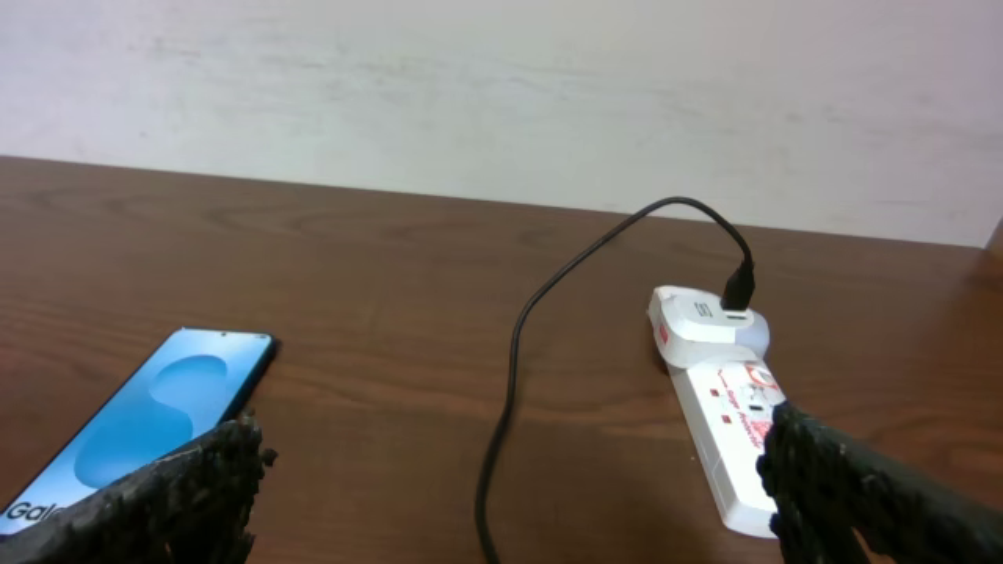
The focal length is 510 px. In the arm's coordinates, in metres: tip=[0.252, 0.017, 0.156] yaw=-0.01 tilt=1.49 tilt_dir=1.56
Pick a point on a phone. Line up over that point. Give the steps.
Phone: at (185, 392)
Spot straight below the gripper: below the picture
Error right in the picture ≈ -0.182 m
Error up in the picture ≈ 0.167 m
Picture right, in the arm's axes = (cos(yaw), sin(yaw)) = (cos(-0.01), sin(-0.01)) = (1.000, -0.010)
Picture up, in the arm's axes = (-sin(yaw), cos(yaw)) = (0.010, 1.000)
Move = error right × picture right + error up × picture up = -0.182 × (1.000, -0.010) + 0.167 × (0.010, 1.000) = (-0.180, 0.169) m
Target = tip + move = (0.252, 0.017) + (-0.180, 0.169) = (0.072, 0.186) m
Distance to move = √((-0.180)² + 0.169²) = 0.247 m
Lined up to begin with (within 0.02 m)? 0.247 ≥ 0.02, so no
